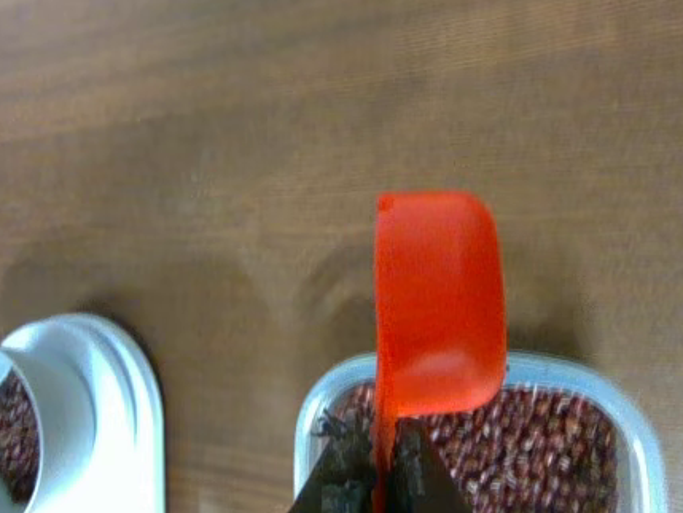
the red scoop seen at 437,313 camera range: 9cm
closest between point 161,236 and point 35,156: point 161,236
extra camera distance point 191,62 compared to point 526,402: 15cm
